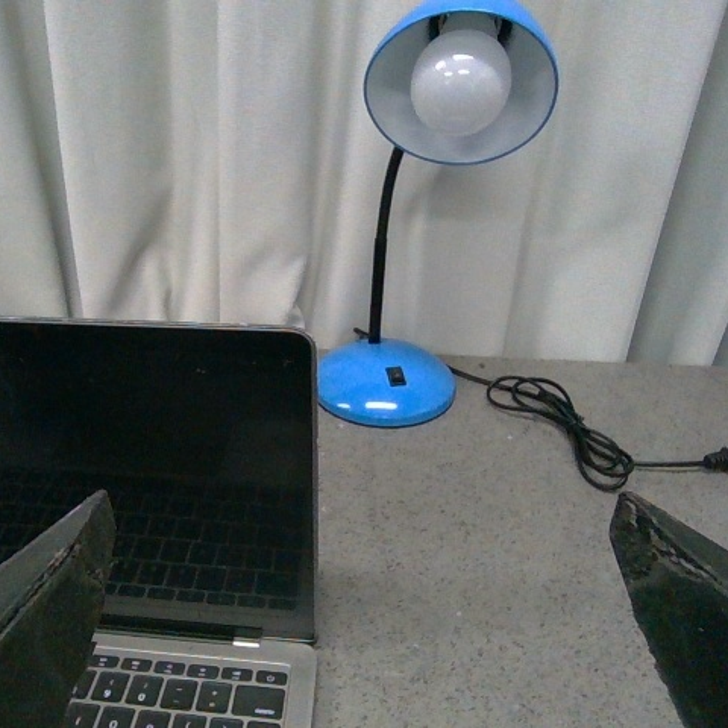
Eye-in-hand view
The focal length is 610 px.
<question>What's the left-right separation from the fingertips to the blue lamp? Round it.</question>
<answer>Right 0.08 m.</answer>
<question>Which way in the onboard image, up or down, gets the tool pointing at the blue lamp?</question>
<answer>Up.</answer>
